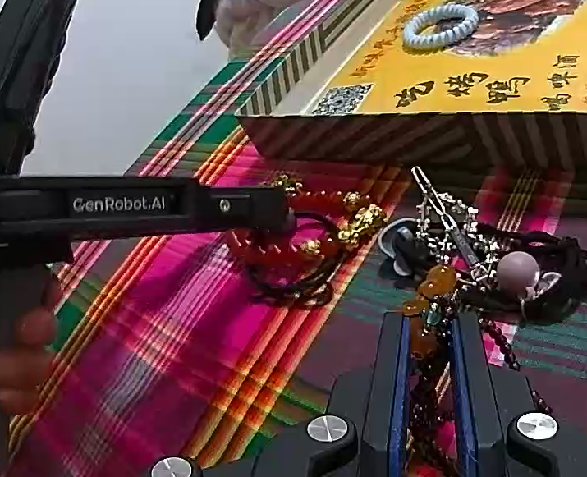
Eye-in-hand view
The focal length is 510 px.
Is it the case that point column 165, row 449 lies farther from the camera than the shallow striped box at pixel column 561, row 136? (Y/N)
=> Y
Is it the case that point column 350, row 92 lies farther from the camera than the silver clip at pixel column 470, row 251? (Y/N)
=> Y
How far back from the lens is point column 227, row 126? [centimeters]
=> The depth is 38.3 centimeters.
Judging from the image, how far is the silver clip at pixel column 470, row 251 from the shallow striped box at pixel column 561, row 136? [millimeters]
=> Estimated: 59 millimeters.
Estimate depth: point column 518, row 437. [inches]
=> It's about 2.8 inches away.
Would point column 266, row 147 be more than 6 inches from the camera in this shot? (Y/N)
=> Y
